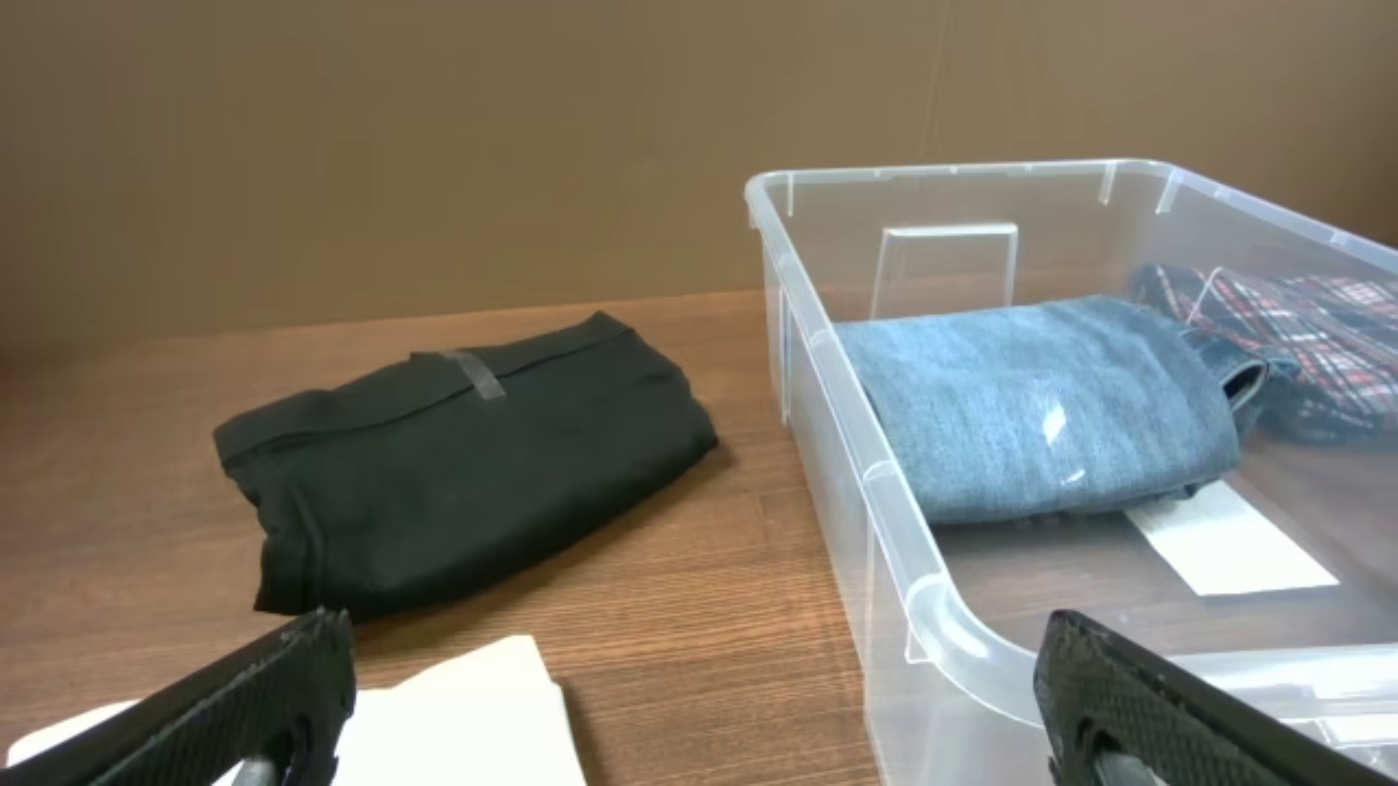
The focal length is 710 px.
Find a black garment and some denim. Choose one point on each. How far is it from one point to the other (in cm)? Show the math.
Black garment: pixel (424, 483), depth ~ 34.2 cm
Denim: pixel (1071, 405), depth ~ 34.5 cm
Difference in the image plane ~ 31.7 cm
Depth difference = 34.5 - 34.2 = 0.3 cm
Total distance = sqrt(difference in the image plane**2 + depth difference**2) = sqrt(31.7**2 + 0.3**2) = 31.7 cm
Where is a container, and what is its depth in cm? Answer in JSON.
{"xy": [901, 241], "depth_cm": 46.6}
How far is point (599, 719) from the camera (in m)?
0.277
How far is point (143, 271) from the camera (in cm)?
55.9
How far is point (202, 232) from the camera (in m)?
0.549
